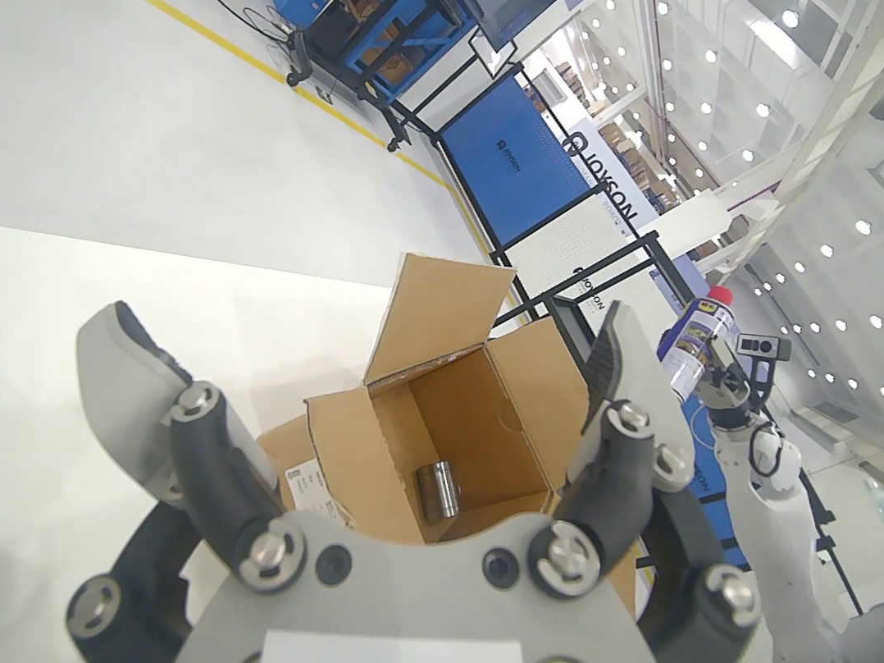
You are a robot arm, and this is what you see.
Find the depth of the box. Answer: The box sits 586 millimeters from the camera.
How wide does the cylinder measure? Answer: Side to side, the width of the cylinder is about 57 millimeters.
How far apart are the box seen at column 507, row 374 and the cylinder seen at column 439, row 489 in real space, point to point? Answer: As the crow flies, the box to the cylinder is 189 millimeters.
